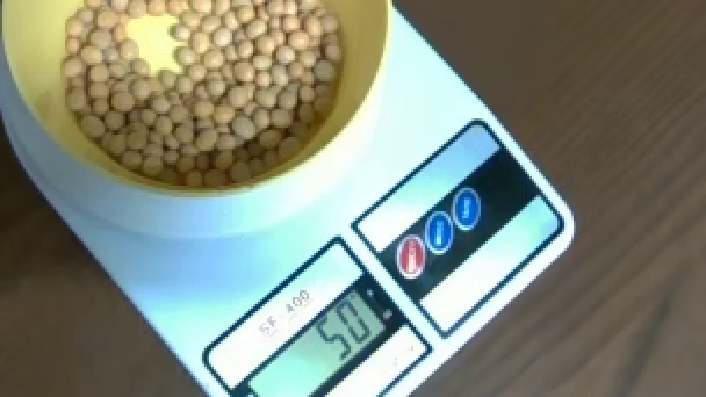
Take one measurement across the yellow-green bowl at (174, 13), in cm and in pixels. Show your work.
Real size: about 11.9 cm
Endpoints: (3, 13), (388, 13)
Size in pixels = 388 - 3 = 385 px
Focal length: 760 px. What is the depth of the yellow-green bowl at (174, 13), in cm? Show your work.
Distance = focal length * real size / size in pixels = 760 * 11.9 / 385 = 23.5 cm
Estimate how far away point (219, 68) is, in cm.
26.6
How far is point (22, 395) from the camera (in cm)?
28.3
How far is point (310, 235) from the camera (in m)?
0.28
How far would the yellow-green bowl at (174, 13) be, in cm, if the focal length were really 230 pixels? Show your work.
Distance = focal length * real size / size in pixels = 230 * 11.9 / 385 = 7.1 cm
